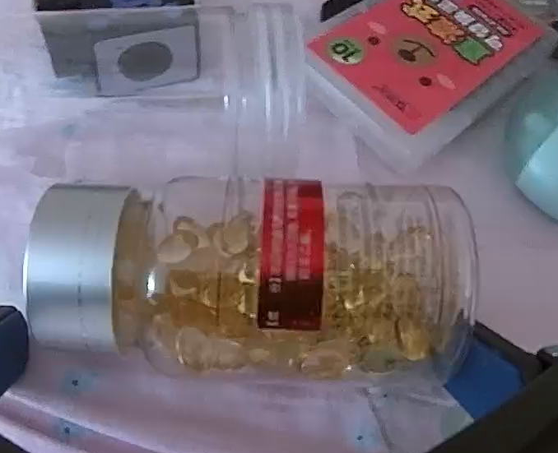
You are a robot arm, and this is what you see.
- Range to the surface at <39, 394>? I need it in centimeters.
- Close to 13.7 cm.
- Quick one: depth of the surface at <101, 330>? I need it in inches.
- Depth: 4.7 in.
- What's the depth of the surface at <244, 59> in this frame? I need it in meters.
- The camera is 0.136 m from the surface at <244, 59>.
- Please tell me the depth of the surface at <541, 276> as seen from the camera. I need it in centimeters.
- 16.6 cm from the camera.
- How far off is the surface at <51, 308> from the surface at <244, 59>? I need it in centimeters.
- Approximately 7.0 cm.
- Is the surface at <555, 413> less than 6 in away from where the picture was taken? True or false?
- True.
